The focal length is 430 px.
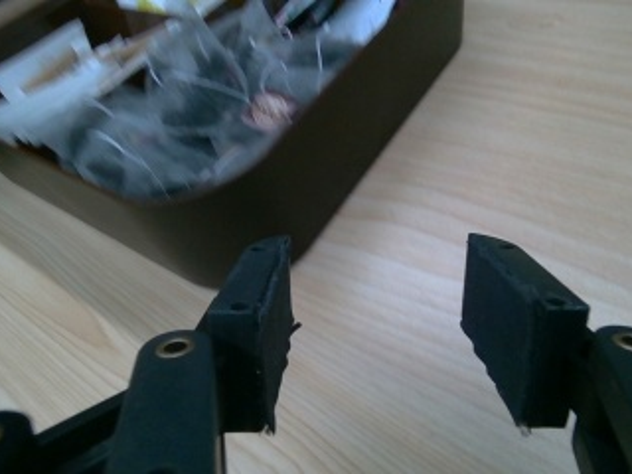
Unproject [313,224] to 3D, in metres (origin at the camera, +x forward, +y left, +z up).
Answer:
(0.198, 0.001, 0.006)

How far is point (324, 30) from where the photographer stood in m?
0.207

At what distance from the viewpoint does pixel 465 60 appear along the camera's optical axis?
264mm

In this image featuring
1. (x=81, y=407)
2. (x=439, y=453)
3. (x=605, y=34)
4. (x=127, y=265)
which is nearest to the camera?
(x=439, y=453)

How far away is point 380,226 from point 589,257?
0.090 metres

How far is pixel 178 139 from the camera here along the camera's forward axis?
0.198 metres

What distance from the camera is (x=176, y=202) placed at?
0.150 meters

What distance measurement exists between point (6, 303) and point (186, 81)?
0.149 metres

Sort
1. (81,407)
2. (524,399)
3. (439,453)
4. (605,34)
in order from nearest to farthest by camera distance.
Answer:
(524,399)
(439,453)
(81,407)
(605,34)

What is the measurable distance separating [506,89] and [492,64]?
0.088 feet

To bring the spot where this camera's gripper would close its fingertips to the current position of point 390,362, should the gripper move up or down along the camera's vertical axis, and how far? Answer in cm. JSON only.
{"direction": "down", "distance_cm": 4.2}

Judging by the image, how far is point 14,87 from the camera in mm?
280

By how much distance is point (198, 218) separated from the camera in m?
0.157

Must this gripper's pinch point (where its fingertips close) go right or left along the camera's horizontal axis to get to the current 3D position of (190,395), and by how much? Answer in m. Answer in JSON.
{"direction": "left", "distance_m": 0.033}

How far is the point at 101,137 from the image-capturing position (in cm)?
18.5

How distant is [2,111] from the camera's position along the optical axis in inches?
9.32

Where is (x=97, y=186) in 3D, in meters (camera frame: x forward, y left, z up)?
(0.168, 0.083, 0.019)

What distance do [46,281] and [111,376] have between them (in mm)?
77

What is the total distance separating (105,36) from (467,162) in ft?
0.881

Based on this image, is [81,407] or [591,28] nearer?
[81,407]

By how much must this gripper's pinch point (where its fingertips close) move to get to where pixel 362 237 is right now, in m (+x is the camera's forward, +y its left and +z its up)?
(0.091, -0.006, 0.006)

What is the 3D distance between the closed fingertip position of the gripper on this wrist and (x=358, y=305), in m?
0.074

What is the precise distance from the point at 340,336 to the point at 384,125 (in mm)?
112

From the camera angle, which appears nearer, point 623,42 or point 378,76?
point 378,76

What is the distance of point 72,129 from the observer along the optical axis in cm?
20.7

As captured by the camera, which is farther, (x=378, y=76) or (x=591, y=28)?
(x=591, y=28)

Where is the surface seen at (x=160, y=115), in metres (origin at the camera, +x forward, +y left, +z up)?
(0.201, 0.070, 0.056)
